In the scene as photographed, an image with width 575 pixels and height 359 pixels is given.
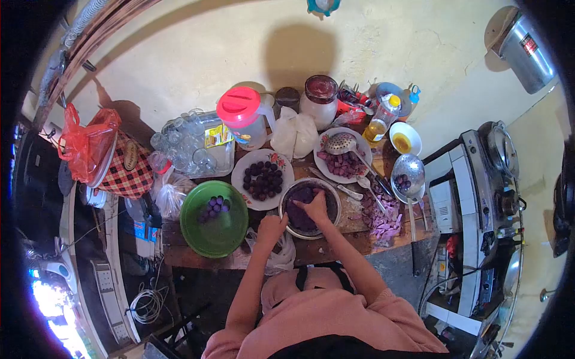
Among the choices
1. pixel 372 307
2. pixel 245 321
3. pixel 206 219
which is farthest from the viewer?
pixel 206 219

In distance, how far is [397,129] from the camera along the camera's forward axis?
0.648 m

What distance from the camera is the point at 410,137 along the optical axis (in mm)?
645

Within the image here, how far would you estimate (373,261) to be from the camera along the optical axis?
4.118ft

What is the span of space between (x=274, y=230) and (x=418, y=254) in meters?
1.476

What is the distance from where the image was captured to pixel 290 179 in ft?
1.974

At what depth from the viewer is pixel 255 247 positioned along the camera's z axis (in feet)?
1.427

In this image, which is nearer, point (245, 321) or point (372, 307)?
point (372, 307)

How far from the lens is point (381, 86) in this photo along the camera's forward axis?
1.803ft

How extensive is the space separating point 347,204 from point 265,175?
293 mm

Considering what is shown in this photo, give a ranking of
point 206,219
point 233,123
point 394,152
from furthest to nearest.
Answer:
1. point 394,152
2. point 206,219
3. point 233,123

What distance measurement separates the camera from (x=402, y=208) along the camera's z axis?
0.606m

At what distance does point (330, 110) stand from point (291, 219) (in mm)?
390

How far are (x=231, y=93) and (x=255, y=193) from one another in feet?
1.081

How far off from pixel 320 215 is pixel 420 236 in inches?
17.76

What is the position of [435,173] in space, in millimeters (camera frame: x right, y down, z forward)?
(1206, -61, 1247)

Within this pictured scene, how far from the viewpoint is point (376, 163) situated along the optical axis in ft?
2.128

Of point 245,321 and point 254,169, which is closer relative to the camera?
point 245,321

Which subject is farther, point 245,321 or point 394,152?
point 394,152

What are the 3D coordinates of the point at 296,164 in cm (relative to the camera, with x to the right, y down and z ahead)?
(0.6, -5.7, 65.9)

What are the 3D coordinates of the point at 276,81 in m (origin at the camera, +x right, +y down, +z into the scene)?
(-0.063, -0.337, 0.560)

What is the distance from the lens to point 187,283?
106.9 cm

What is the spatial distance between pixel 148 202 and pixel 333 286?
817mm
